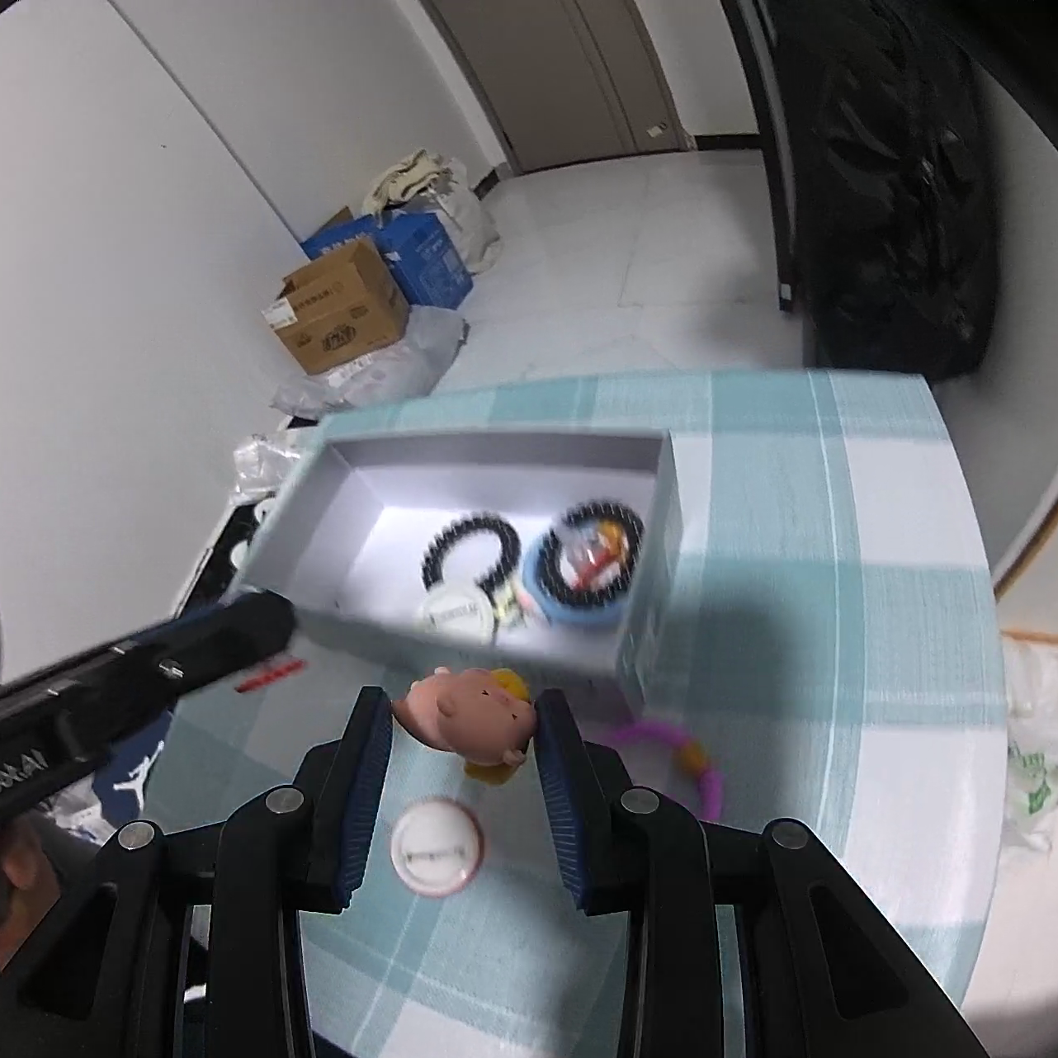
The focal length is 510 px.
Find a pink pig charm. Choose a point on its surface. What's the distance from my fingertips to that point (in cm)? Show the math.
Where the fingertips would meet: at (468, 712), depth ≈ 12.9 cm
Pink pig charm: at (467, 713), depth ≈ 10.8 cm
Ahead = object depth - fingertip depth = 10.8 - 12.9 = -2.1 cm
Right of the fingertips ≈ 0.0 cm
Down from the fingertips ≈ -0.6 cm
Total distance = √(ahead² + right² + down²) = √((-2.1)² + 0.0² + (-0.6)²) = 2.2 cm
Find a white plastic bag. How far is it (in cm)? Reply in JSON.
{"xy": [403, 370], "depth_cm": 102.2}
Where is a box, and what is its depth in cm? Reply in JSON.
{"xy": [338, 307], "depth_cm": 96.7}
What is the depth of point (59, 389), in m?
0.684
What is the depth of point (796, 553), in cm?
18.6
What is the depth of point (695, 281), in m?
0.968
